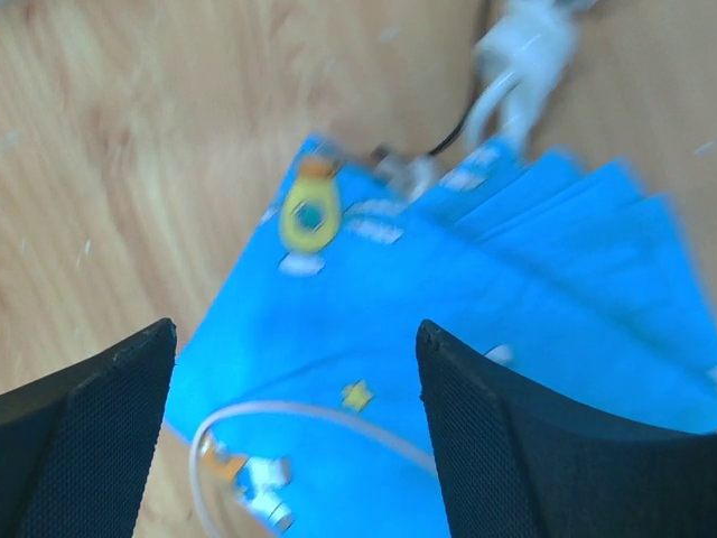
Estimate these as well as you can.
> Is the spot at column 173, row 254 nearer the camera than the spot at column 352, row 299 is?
No.
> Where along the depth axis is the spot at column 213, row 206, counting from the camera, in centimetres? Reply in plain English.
Its depth is about 22.0 cm.
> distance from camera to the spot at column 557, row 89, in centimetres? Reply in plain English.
Close to 19.2 cm.
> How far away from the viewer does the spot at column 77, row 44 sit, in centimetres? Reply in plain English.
Roughly 21.7 cm.
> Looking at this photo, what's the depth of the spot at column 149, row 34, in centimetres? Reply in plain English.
Somewhere near 21.1 cm.
